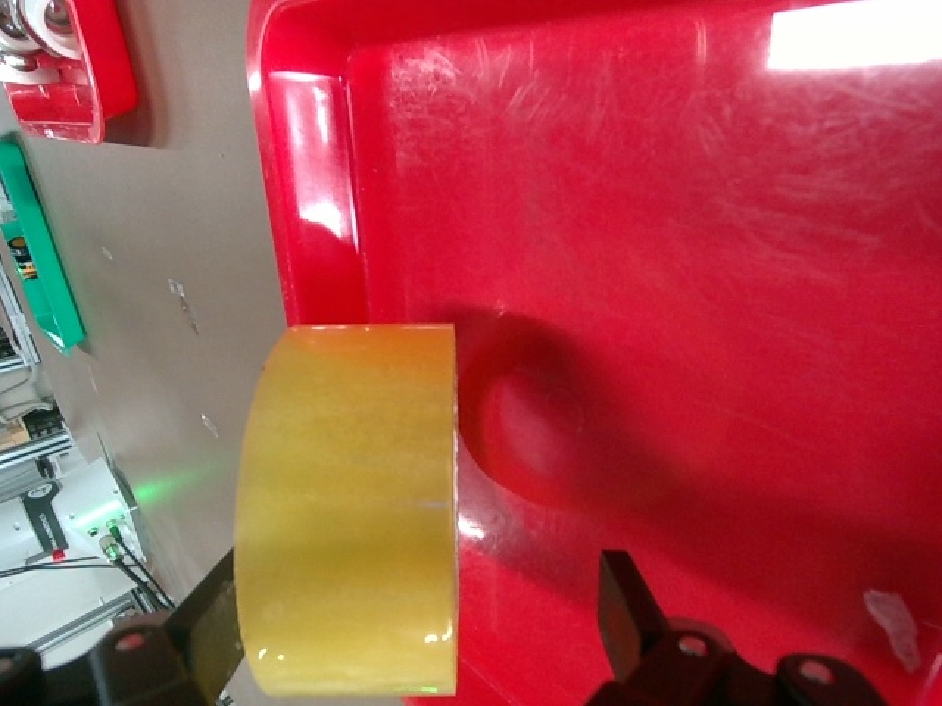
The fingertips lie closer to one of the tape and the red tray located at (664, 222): the tape.
